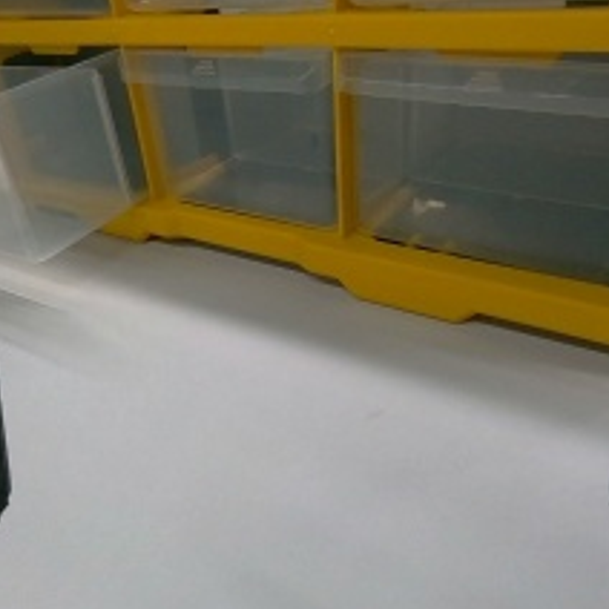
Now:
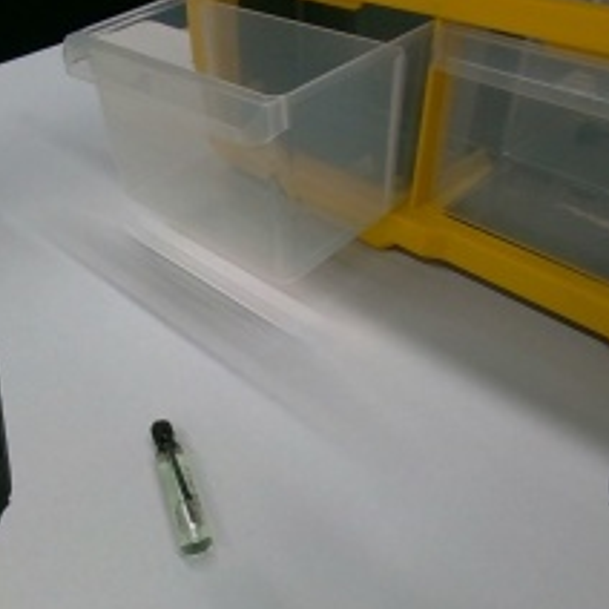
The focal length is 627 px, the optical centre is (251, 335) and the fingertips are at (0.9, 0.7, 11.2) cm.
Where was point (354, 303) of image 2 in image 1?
[112, 279]
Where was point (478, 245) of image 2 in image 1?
[202, 217]
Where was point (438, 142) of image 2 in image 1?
[156, 145]
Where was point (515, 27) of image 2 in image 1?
[170, 41]
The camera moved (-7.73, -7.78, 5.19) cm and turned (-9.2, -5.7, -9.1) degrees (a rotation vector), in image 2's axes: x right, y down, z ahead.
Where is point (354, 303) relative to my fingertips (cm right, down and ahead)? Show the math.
Match in image 1: (112, 279)
Lens distortion: small
With the camera's turn undone = (112, 279) rotated by (9.2, 5.7, 9.1) degrees = (192, 160)
Parallax in x = 192 − 354 = -162 px
Pixels from centre = 192 − 251 = -59 px
Depth = (focal length × move right − pixels from centre × move ahead) ÷ parallax = (627 × (-7.73) − (-59) × 5.19) ÷ (-162) = (-4846.71 − (-306.21)) ÷ (-162) = -4540.5 ÷ (-162) = 28.0 cm
Right of the camera = (x − centre x) × depth ÷ focal length = (354 − 251) × 28.0 ÷ 627 = 4.6 cm
Down from the camera = (y − centre y) × depth ÷ focal length = (303 − 335) × 28.0 ÷ 627 = -1.4 cm
From the fingertips = (right, down, depth) − fingertips = (4.6, -1.4, 28.0) − (0.9, 0.7, 11.2) = (3.7, -2.1, 16.8) cm
Would closing now pinch that exact spot? no
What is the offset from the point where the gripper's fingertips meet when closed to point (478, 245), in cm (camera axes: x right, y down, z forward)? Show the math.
Match in image 1: (202, 217)
Lens distortion: small
With the camera's turn undone = (202, 217) rotated by (9.2, 5.7, 9.1) degrees = (292, 108)
Parallax in x = 292 − 478 = -186 px
Pixels from centre = 292 − 251 = 41 px
Depth = (focal length × move right − pixels from centre × move ahead) ÷ parallax = (627 × (-7.73) − 41 × 5.19) ÷ (-186) = (-4846.71 − 212.79) ÷ (-186) = -5059.5 ÷ (-186) = 27.2 cm
Right of the camera = (x − centre x) × depth ÷ focal length = (478 − 251) × 27.2 ÷ 627 = 9.8 cm
Down from the camera = (y − centre y) × depth ÷ focal length = (245 − 335) × 27.2 ÷ 627 = -3.9 cm
From the fingertips = (right, down, depth) − fingertips = (9.8, -3.9, 27.2) − (0.9, 0.7, 11.2) = (8.9, -4.6, 16.0) cm
Would closing now pinch that exact spot? no
